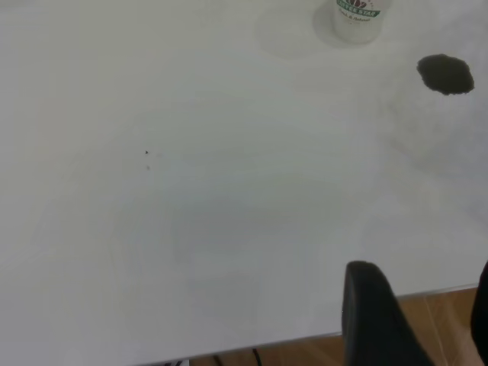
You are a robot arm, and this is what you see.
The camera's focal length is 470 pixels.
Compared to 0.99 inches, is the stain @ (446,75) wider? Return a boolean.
true
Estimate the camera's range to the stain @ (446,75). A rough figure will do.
I'd estimate 23 inches.
